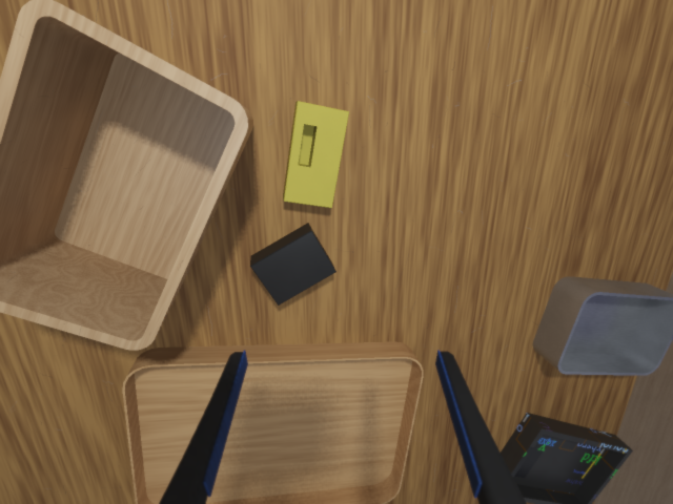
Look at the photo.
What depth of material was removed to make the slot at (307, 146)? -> 1.5 centimeters
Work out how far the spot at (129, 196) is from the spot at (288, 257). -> 11.3 centimeters
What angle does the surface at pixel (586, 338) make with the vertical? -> 90 degrees
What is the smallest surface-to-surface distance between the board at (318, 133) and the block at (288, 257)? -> 1.6 centimeters
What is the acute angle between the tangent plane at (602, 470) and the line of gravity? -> 0 degrees
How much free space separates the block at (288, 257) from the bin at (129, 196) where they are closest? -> 3.6 centimeters
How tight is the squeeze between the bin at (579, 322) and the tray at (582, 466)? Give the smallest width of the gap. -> 7.5 centimeters
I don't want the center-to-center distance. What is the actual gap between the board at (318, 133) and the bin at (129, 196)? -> 2.6 centimeters
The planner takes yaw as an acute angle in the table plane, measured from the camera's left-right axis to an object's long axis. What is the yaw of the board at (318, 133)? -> 80 degrees
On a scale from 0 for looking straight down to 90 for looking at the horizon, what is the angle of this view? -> 22 degrees
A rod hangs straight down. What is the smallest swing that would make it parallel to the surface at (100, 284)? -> 0 degrees
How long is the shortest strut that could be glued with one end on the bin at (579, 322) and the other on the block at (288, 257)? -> 21.5 centimeters
